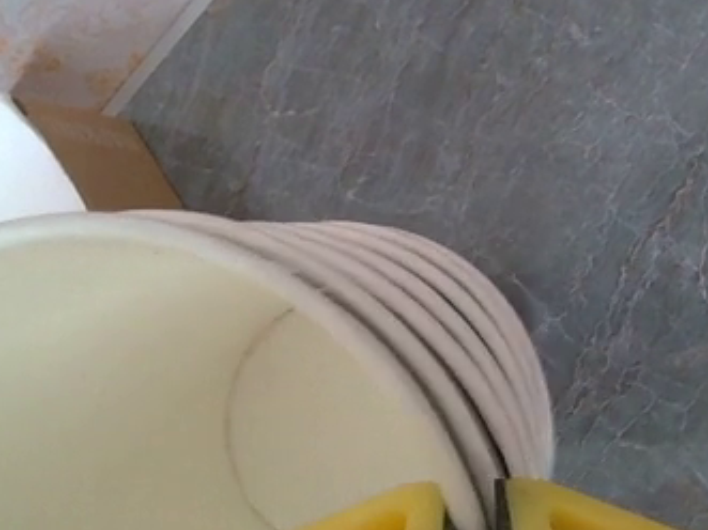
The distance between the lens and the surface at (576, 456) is 28.4 cm.
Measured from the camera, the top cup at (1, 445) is 13.1 cm away.
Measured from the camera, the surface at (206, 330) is 15.5 cm away.
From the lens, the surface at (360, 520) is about 8.2 cm away.
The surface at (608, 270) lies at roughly 27.8 cm from the camera.
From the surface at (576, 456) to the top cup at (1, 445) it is 20.2 cm.
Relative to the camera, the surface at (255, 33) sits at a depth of 36.9 cm.
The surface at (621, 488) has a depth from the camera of 27.4 cm.
